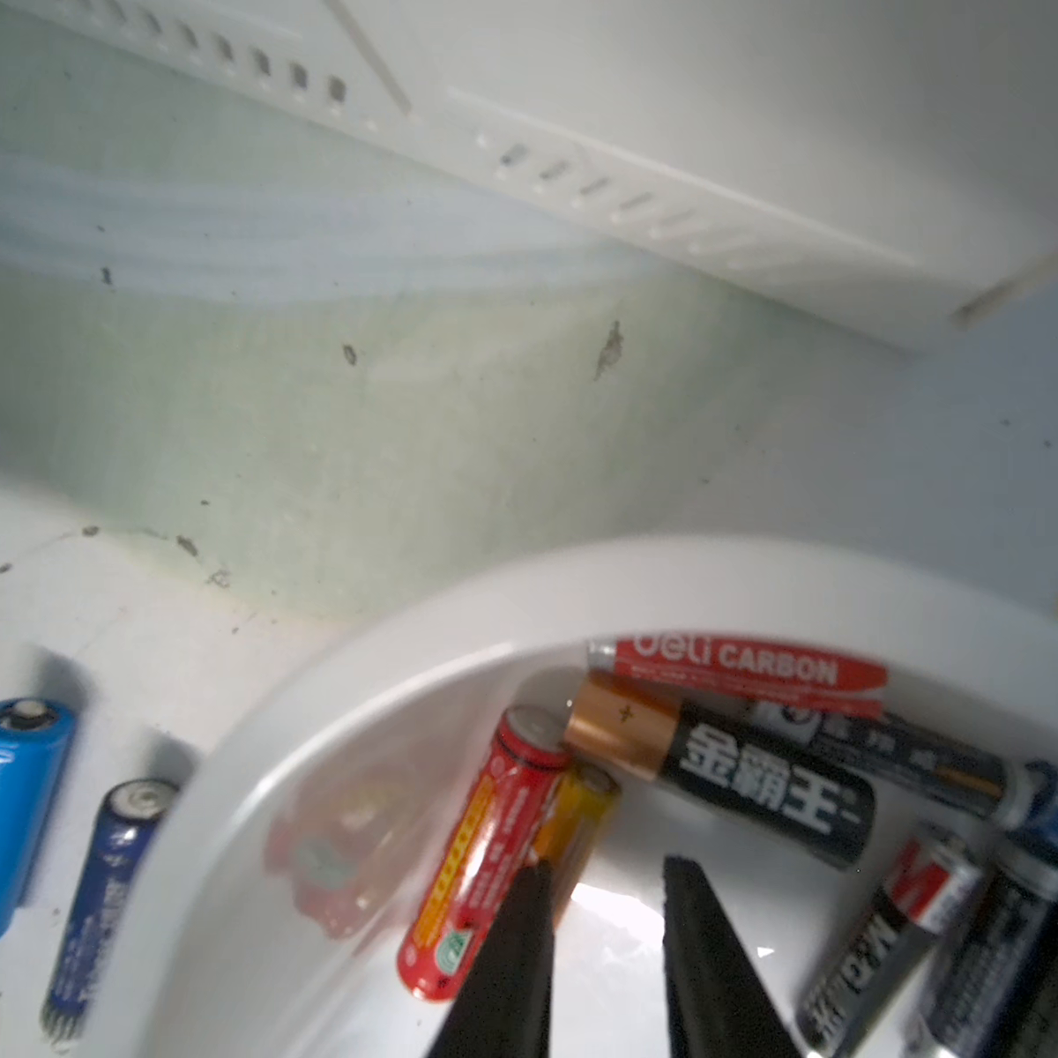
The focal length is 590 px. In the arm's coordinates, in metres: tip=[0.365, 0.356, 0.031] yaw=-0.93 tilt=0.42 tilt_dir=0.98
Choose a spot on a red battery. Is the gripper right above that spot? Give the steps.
Red battery: pixel (485, 853)
Spot straight below the gripper: (596, 858)
Gap right in the picture ≈ -0.017 m
Gap up in the picture ≈ 0.004 m
Picture right, in the arm's axes = (cos(yaw), sin(yaw)) = (cos(-0.93), sin(-0.93)) = (0.598, -0.802)
Picture up, in the arm's axes = (-sin(yaw), cos(yaw)) = (0.802, 0.598)
Move = gap right × picture right + gap up × picture up = -0.017 × (0.598, -0.802) + 0.004 × (0.802, 0.598) = (-0.007, 0.016) m
Goal = tip + move = (0.365, 0.356) + (-0.007, 0.016) = (0.358, 0.372) m
Length of the move = √((-0.007)² + 0.016²) = 0.017 m
Lined up (within 0.02 m)? 0.017 < 0.02, so yes
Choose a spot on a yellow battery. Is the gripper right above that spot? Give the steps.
Yellow battery: pixel (577, 826)
Spot straight below the gripper: (596, 858)
Gap right in the picture ≈ -0.002 m
Gap up in the picture ≈ 0.007 m
Picture right, in the arm's axes = (cos(yaw), sin(yaw)) = (cos(-0.93), sin(-0.93)) = (0.598, -0.802)
Picture up, in the arm's axes = (-sin(yaw), cos(yaw)) = (0.802, 0.598)
Move = gap right × picture right + gap up × picture up = -0.002 × (0.598, -0.802) + 0.007 × (0.802, 0.598) = (0.004, 0.006) m
Goal = tip + move = (0.365, 0.356) + (0.004, 0.006) = (0.369, 0.362) m
Length of the move = √(0.004² + 0.006²) = 0.007 m
Lined up (within 0.02 m)? 0.007 < 0.02, so yes
